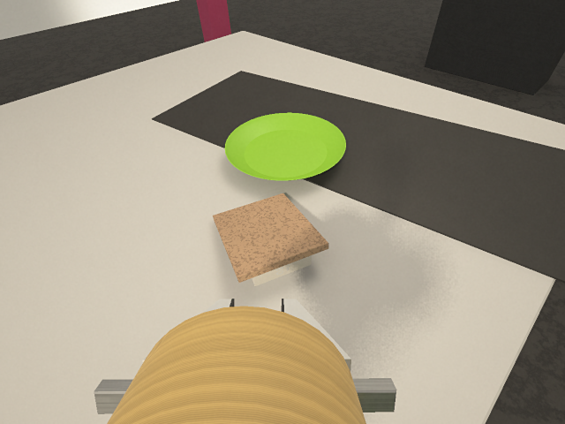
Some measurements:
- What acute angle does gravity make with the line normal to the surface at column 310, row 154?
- 0 degrees
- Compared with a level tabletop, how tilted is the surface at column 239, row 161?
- 31 degrees
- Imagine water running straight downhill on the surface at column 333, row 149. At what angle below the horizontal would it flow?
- 30 degrees
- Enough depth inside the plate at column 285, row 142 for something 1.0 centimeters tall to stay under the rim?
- Yes
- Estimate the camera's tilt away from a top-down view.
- 45 degrees
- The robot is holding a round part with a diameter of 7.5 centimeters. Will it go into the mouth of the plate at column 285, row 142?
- Yes
